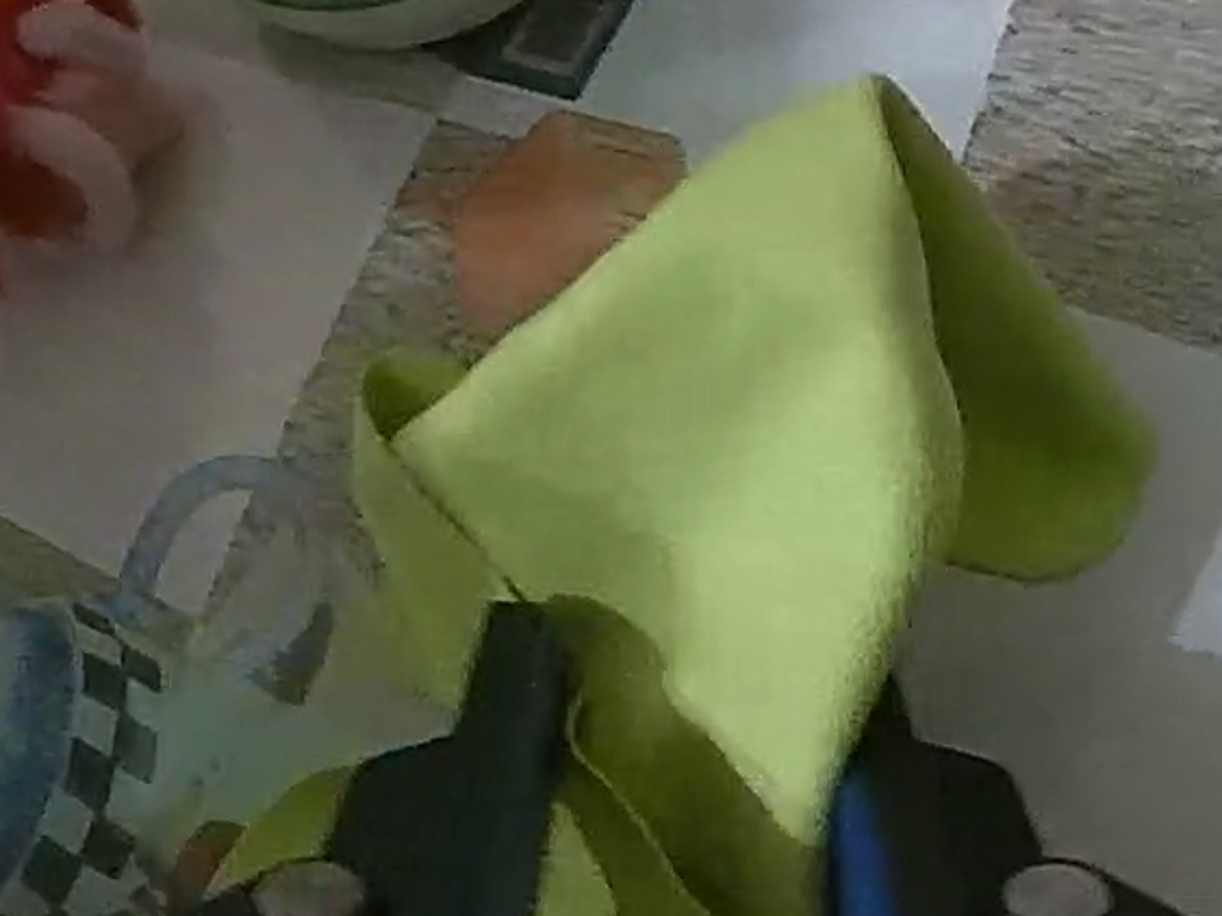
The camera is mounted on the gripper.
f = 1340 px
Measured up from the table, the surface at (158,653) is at zero centimetres.
